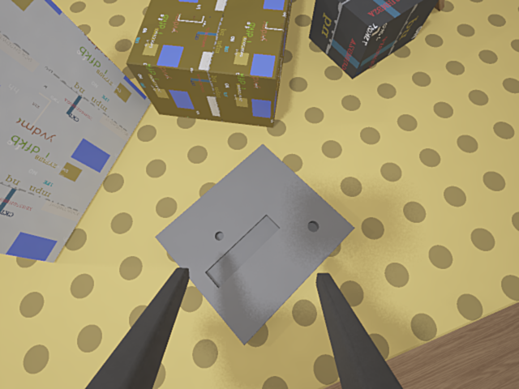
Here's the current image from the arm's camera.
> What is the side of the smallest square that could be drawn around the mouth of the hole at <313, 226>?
0.008m
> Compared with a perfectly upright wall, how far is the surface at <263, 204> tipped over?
90 deg
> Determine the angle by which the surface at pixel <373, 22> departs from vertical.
90 deg
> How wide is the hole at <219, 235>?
0.007m
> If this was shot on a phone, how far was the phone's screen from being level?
18 deg
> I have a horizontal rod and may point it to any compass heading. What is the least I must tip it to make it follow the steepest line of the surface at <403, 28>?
90 deg
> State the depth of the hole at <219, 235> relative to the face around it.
0.006m
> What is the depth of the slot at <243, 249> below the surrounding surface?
0.005m
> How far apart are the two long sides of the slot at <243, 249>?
0.014m
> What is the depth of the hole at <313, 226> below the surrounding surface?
0.007m
